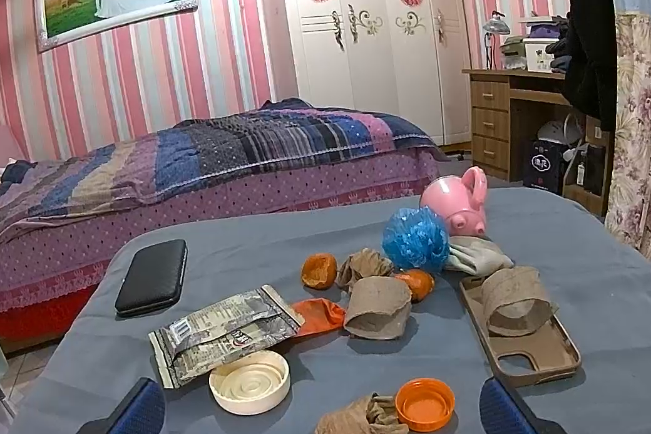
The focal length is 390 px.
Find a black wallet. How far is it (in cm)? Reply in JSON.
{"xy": [153, 277], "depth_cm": 45.1}
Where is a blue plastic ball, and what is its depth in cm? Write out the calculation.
Pixel: (415, 240)
Edges: (413, 268), (419, 208)
Size in the image = sqrt((419 - 413)**2 + (268 - 208)**2) = 60 px
Real size ~ 6.0 cm
Depth = focal length * real size / size in the image = 390 * 6.0 / 60 = 39.0 cm
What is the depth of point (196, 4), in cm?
244.4
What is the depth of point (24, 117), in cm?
226.6
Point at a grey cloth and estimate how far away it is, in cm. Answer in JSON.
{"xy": [477, 255], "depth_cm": 36.8}
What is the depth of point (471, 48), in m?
2.761
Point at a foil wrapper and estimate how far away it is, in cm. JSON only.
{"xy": [222, 330], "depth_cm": 31.9}
